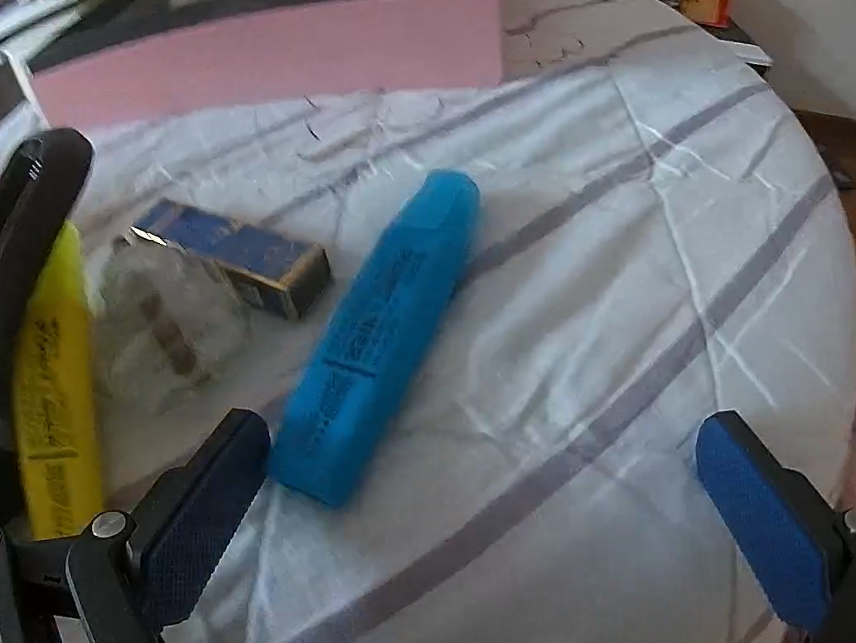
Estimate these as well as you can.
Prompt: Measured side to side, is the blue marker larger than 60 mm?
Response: No.

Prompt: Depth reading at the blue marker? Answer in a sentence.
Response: Relative to the camera, the blue marker sits at a depth of 114 mm.

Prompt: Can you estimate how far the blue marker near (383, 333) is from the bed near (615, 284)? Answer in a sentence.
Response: The distance separating the bed and the blue marker is roughly 64 mm.

